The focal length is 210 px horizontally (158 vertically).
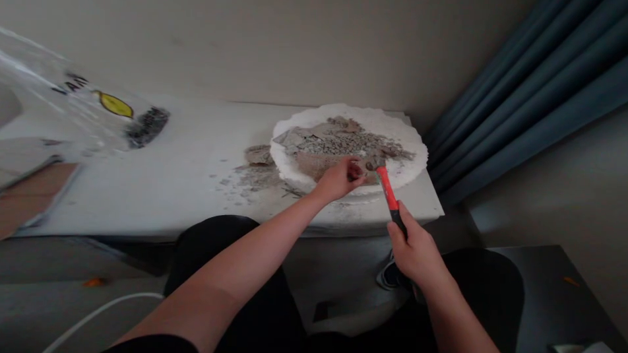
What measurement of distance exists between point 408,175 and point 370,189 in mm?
116

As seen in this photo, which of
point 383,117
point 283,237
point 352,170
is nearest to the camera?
point 283,237

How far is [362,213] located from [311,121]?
38.4cm

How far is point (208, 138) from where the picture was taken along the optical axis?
0.735 meters

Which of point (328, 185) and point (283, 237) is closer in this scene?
point (283, 237)

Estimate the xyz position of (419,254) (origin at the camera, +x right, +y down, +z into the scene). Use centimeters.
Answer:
(13.9, 13.8, 24.9)

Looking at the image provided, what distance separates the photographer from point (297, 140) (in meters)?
0.570

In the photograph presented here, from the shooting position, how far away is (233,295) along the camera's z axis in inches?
11.78

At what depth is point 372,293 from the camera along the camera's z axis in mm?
756

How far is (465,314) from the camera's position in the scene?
0.702ft

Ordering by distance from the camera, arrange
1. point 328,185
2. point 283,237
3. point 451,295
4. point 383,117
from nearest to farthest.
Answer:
point 451,295
point 283,237
point 328,185
point 383,117

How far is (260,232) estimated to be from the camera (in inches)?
13.81

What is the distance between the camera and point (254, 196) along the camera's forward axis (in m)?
0.593

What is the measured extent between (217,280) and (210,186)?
390 mm

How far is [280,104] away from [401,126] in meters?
0.451

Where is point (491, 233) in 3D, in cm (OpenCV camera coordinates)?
(78.0, 33.6, 76.4)

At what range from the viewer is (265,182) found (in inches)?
24.47

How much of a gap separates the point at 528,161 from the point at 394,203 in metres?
0.652

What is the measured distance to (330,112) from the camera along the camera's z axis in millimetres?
658

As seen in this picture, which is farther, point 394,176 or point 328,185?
point 394,176

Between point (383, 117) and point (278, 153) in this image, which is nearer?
point (278, 153)

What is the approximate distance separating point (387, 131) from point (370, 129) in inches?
2.04

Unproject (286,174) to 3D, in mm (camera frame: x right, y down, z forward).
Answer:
(-59, -7, 511)
